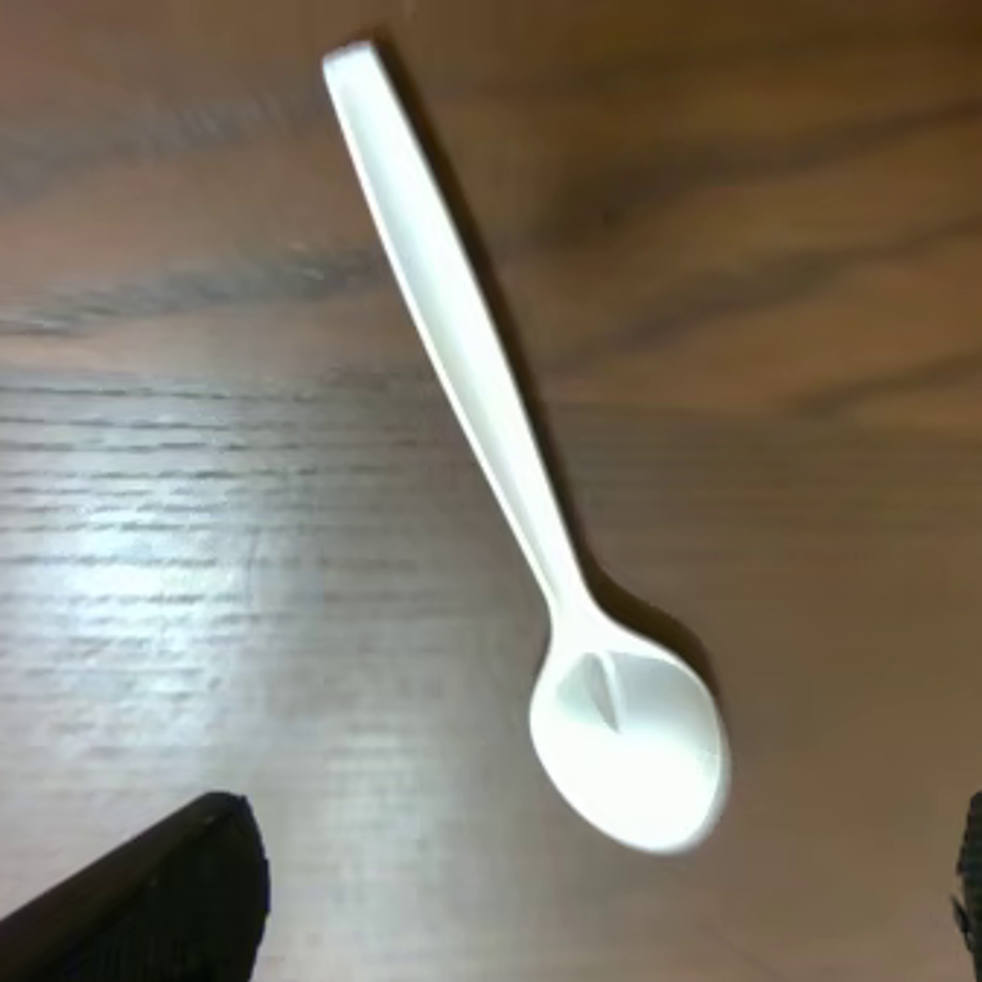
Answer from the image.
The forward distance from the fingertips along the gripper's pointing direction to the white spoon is 9 cm.
